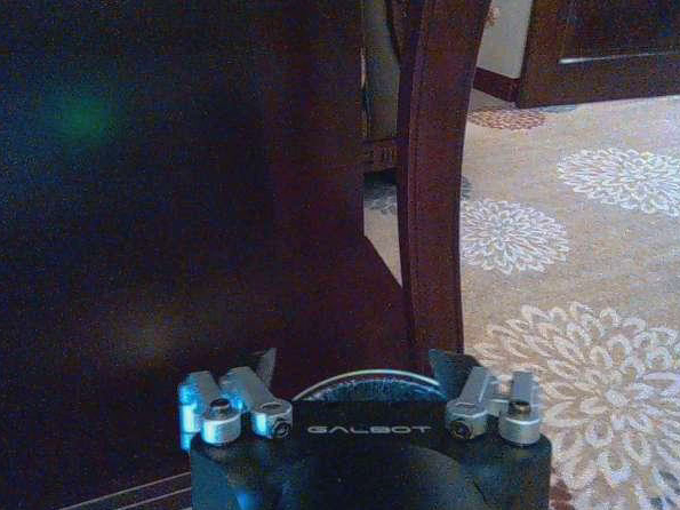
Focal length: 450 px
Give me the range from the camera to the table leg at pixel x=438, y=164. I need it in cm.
48.1 cm
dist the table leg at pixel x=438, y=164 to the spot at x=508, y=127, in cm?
131.6 cm
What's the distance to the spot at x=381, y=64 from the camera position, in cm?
103.0 cm
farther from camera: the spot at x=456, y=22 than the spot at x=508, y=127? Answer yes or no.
no
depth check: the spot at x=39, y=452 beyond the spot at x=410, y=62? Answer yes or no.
yes
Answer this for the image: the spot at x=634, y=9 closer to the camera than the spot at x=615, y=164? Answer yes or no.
no
